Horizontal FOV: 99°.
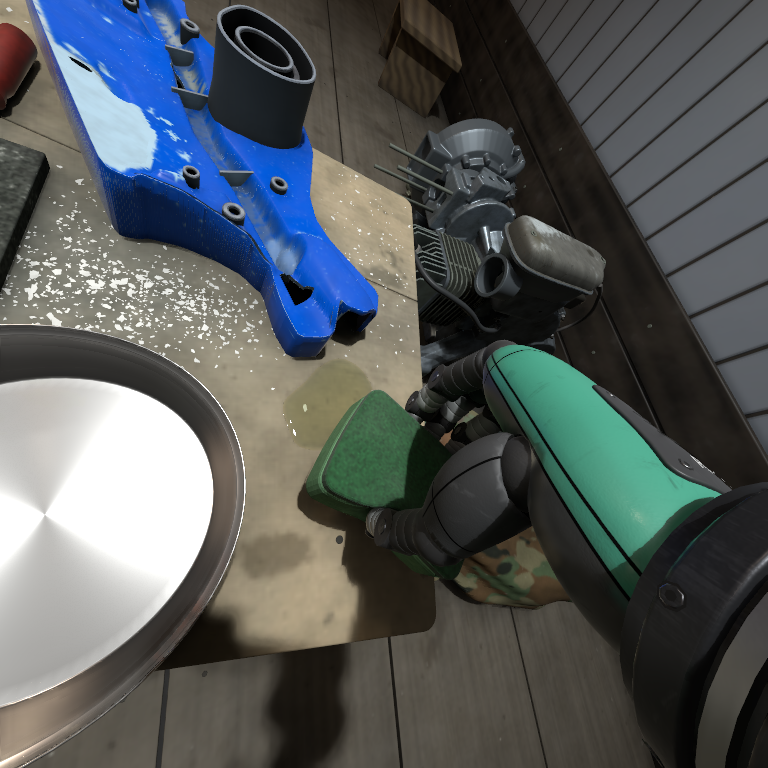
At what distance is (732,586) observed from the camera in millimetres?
45

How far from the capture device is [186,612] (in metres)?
0.13

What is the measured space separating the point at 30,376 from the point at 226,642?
157 mm

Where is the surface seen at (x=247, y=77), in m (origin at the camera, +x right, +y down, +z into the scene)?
(-0.094, -0.212, 0.225)

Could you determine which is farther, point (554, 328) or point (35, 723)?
point (554, 328)

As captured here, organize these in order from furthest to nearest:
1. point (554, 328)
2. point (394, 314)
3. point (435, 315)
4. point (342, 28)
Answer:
point (342, 28) > point (554, 328) > point (435, 315) > point (394, 314)

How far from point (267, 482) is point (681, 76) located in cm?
106.4

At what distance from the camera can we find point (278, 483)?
0.20 m

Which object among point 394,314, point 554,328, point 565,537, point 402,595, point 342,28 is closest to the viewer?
point 565,537

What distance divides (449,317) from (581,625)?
648 mm

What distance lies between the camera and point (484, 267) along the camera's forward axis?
1.544ft

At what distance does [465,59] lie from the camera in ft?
4.08

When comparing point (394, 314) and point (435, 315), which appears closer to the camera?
point (394, 314)

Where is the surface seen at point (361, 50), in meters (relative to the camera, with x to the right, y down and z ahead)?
(-0.081, -1.197, 1.166)

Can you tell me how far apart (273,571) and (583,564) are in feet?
0.55

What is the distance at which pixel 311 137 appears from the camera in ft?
2.69

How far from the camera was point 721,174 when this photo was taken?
592mm

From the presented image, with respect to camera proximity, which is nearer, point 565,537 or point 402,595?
point 565,537

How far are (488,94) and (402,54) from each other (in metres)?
0.32

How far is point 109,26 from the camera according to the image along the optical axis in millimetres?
231

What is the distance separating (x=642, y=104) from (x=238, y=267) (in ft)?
3.23

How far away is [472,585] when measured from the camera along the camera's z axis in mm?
497

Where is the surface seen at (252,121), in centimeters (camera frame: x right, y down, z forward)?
(-10.0, -20.0, 24.7)
